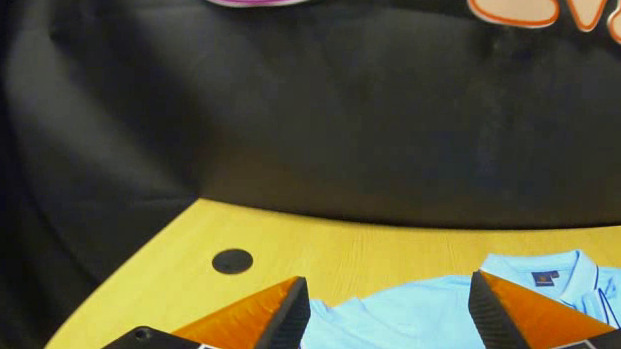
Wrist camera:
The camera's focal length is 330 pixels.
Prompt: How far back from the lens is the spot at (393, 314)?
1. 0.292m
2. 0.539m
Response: 1.

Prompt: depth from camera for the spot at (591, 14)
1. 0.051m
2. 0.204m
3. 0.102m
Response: 2.

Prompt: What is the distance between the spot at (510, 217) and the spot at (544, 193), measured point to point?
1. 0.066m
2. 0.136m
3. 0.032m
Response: 1.

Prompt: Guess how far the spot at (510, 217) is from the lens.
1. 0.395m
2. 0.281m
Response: 1.

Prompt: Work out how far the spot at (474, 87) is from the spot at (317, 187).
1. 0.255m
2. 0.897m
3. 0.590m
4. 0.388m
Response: 1.

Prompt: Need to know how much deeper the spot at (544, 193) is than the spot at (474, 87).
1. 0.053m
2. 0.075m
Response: 1.

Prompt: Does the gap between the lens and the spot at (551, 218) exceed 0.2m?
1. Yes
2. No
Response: 1.

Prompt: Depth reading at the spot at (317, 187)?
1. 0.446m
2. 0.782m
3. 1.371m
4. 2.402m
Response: 1.

